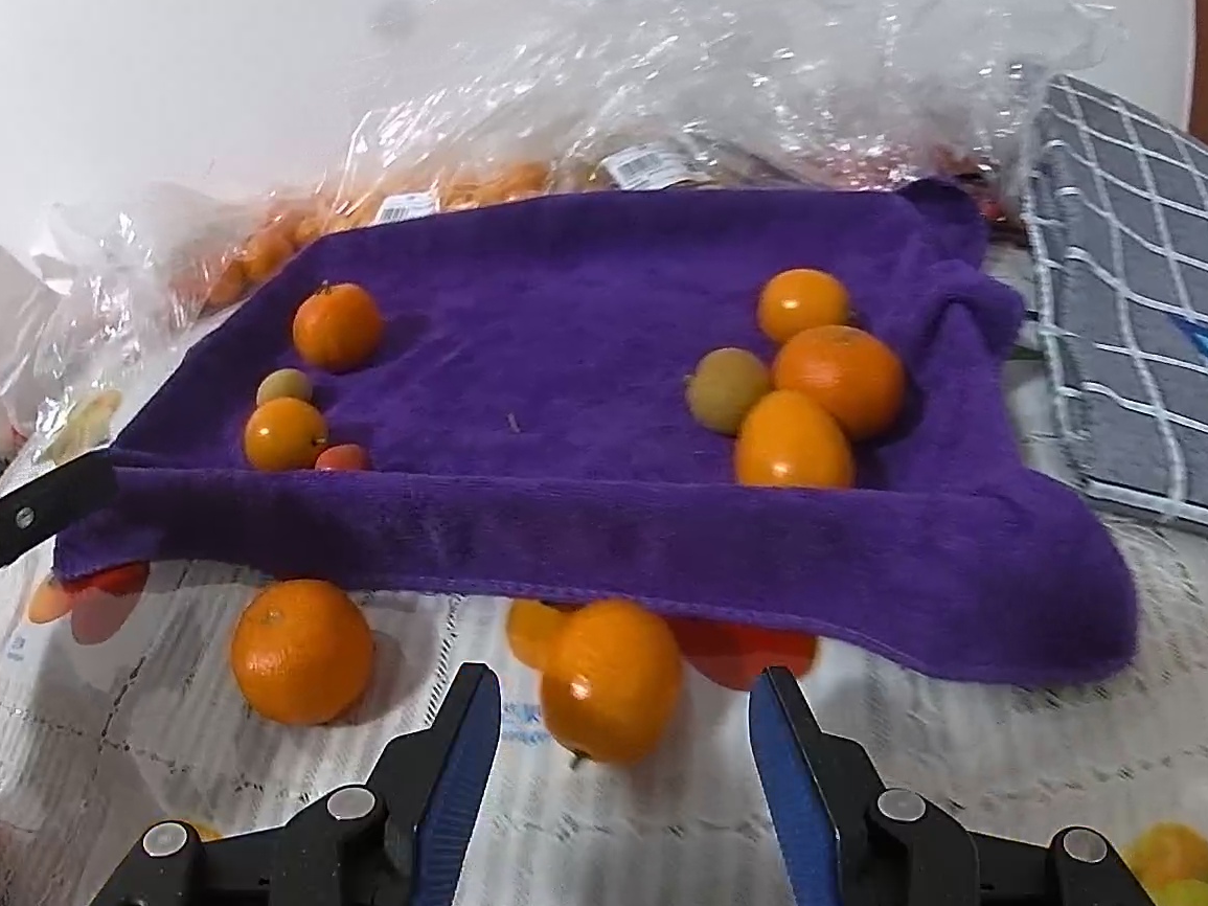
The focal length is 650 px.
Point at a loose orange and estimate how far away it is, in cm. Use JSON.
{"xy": [610, 680], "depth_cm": 12.8}
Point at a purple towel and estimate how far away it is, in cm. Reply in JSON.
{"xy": [569, 308], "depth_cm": 27.8}
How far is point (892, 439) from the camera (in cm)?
19.1
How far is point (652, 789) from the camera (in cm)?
13.6
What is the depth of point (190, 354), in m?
0.26
